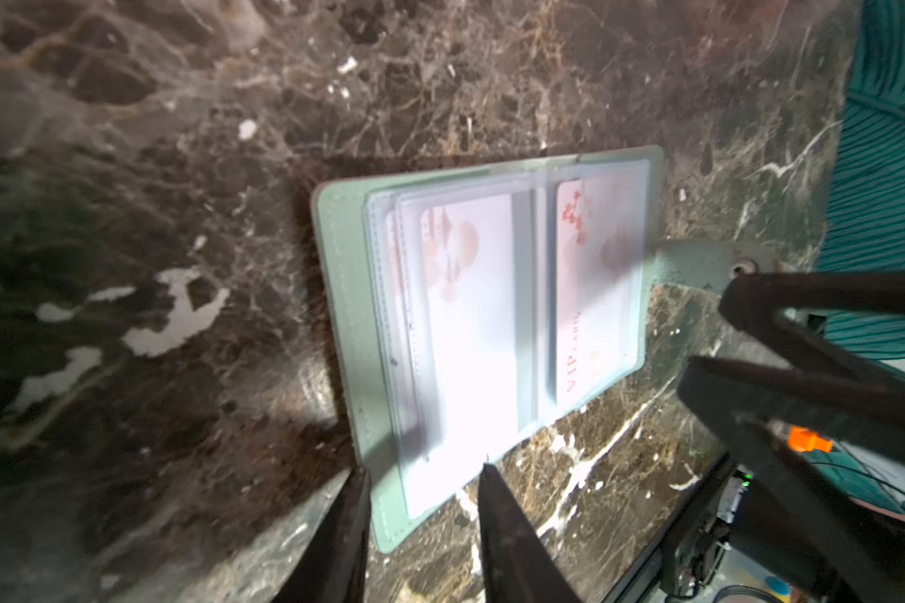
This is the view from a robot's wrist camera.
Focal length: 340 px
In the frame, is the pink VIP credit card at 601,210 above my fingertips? yes
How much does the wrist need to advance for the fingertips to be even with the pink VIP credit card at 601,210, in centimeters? 7.1 cm
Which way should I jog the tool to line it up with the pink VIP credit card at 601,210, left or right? right
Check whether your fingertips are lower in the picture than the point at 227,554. no
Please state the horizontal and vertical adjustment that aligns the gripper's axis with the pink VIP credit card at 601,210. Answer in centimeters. right: 7.3 cm; up: 5.4 cm
